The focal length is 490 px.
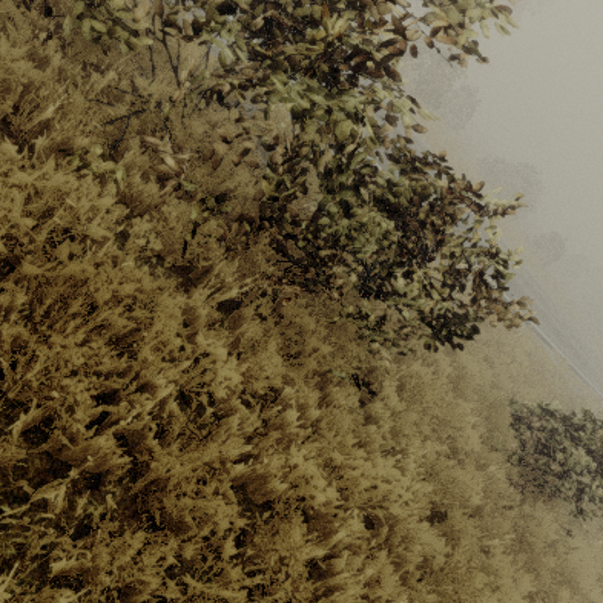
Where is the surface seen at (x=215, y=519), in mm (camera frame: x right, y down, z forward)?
(-517, 1312, 3052)

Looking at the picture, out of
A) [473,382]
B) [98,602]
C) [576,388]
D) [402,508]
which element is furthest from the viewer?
[576,388]

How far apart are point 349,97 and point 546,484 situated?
748 cm

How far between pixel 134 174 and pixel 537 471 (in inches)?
291

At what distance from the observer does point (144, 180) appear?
15.3 feet

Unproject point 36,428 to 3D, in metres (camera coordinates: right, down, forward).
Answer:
(-1.53, 0.73, 2.92)

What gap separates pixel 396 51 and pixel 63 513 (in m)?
3.84

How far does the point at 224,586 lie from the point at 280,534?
0.47m

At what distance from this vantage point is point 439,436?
6.81m

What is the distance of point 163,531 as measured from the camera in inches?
124

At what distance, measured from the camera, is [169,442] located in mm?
3580

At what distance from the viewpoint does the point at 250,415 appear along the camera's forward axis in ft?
13.5

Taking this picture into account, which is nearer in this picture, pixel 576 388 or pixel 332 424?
pixel 332 424

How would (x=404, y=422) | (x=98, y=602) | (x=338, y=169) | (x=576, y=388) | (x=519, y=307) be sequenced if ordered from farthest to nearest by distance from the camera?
(x=576, y=388)
(x=404, y=422)
(x=519, y=307)
(x=338, y=169)
(x=98, y=602)

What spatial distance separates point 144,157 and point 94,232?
1.40 metres

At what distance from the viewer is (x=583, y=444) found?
24.7 feet

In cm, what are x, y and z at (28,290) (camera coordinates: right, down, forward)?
(-166, -7, 304)

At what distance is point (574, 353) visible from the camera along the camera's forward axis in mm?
22948

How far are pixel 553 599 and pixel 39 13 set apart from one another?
8968 millimetres

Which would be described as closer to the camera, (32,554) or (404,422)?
(32,554)

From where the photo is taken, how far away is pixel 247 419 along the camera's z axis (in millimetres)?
4316

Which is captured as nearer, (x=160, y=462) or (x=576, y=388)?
(x=160, y=462)

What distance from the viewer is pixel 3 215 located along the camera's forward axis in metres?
2.83
